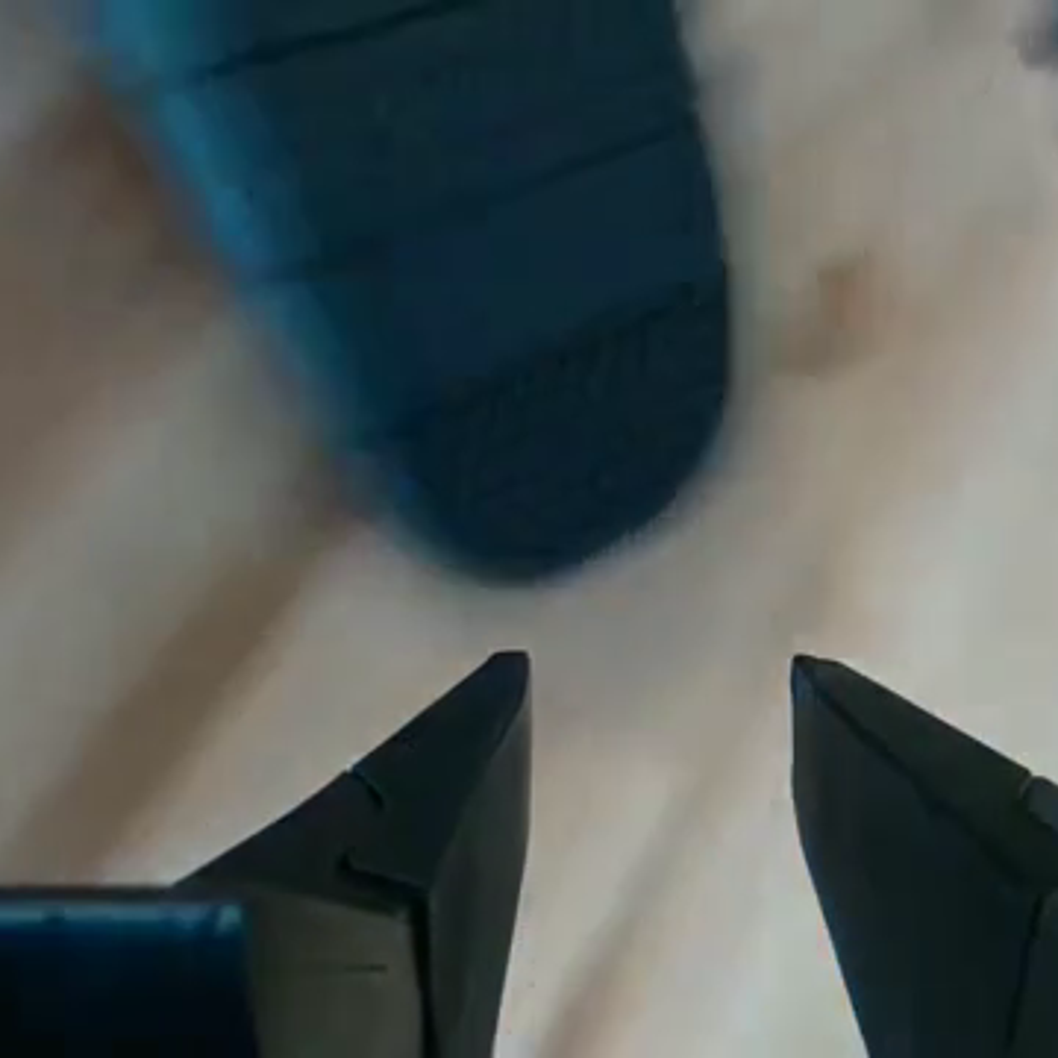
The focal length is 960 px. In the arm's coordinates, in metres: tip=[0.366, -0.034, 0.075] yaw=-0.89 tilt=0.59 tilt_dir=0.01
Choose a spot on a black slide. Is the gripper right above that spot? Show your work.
Black slide: pixel (506, 368)
Where the gripper would land: (483, 675)
Gap right in the picture ~ -0.003 m
Gap up in the picture ~ 0.054 m
Picture right, in the arm's axes = (cos(yaw), sin(yaw)) = (cos(-0.89), sin(-0.89)) = (0.629, -0.777)
Picture up, in the arm's axes = (-sin(yaw), cos(yaw)) = (0.777, 0.629)
Move = gap right * picture right + gap up * picture up = -0.003 * (0.629, -0.777) + 0.054 * (0.777, 0.629) = (0.040, 0.036) m
Target = tip + move = (0.366, -0.034) + (0.040, 0.036) = (0.406, 0.002) m
Length of the move = sqrt(0.040**2 + 0.036**2) = 0.054 m
Lined up (within 0.02 m)? 0.054 >= 0.02, so no
